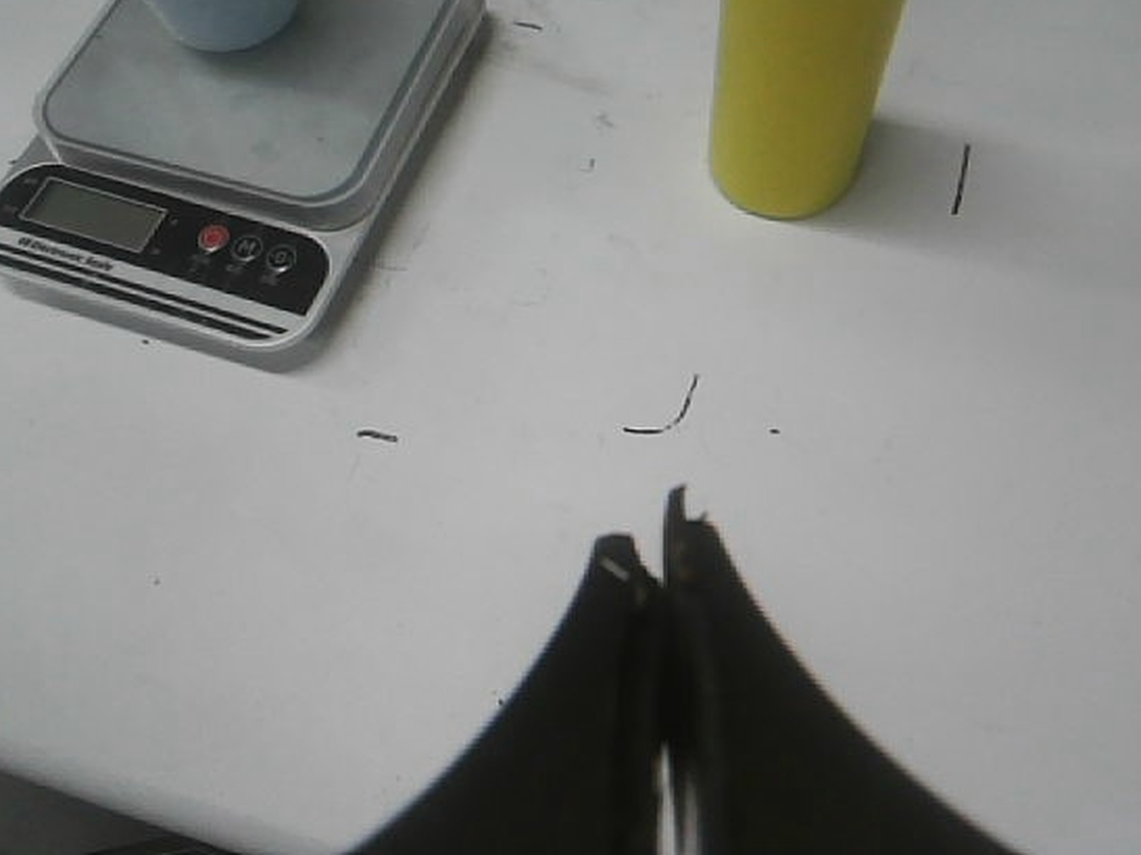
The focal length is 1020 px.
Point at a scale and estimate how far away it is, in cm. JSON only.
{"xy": [195, 199], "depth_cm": 40.8}
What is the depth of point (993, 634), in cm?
34.6
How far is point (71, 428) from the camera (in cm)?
38.3
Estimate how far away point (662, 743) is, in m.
0.10
